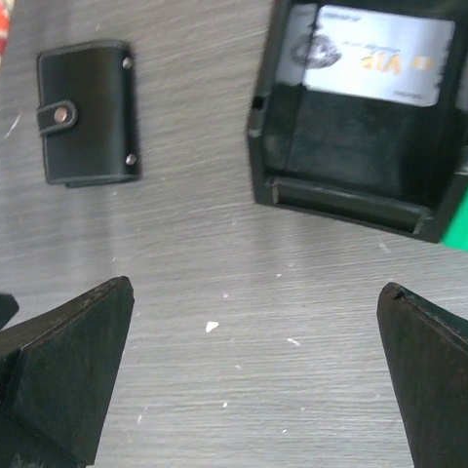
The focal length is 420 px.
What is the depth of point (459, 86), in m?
0.262
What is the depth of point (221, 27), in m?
0.308
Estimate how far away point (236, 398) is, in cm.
32.7
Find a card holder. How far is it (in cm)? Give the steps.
Location: (86, 112)
Edges: (82, 44), (91, 184)
Span in pixels = sqrt((91 - 82)^2 + (184 - 44)^2) = 140 px
True span ≈ 10.6 cm
Depth = focal length * true span / span in pixels = 420 * 10.6 / 140 = 31.8 cm
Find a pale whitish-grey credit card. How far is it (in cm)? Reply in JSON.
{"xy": [376, 58], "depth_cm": 28.0}
